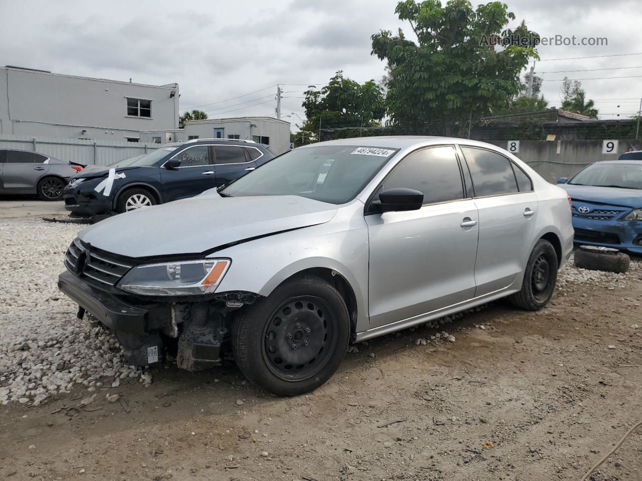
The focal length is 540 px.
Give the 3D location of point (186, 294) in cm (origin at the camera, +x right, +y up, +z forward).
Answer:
(-73, -29, 293)

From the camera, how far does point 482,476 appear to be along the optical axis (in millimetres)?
2605

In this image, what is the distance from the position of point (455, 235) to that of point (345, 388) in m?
1.47

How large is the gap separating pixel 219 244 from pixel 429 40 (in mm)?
17800

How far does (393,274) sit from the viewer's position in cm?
374

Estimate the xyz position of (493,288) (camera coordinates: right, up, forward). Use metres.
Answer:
(1.48, -0.41, 4.66)

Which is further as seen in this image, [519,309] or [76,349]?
[519,309]

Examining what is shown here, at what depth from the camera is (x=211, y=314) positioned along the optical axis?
10.3 ft

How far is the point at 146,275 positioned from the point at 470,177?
2815mm

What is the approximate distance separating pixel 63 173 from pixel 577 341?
46.0 feet

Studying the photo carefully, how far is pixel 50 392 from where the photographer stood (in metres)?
3.36

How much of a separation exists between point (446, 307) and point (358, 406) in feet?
4.23

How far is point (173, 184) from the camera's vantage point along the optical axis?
396 inches

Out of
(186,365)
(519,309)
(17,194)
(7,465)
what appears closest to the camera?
(7,465)

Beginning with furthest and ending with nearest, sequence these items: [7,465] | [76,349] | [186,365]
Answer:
[76,349], [186,365], [7,465]

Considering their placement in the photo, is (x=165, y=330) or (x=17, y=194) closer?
(x=165, y=330)

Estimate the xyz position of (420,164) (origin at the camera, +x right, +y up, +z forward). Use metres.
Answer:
(0.76, 0.59, 4.18)

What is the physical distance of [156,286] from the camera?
115 inches

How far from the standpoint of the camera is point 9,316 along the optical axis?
4594mm

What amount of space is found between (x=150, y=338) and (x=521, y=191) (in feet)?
11.8

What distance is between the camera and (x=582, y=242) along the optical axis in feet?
27.0

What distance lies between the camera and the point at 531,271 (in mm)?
5109

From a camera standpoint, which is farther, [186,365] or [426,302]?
[426,302]
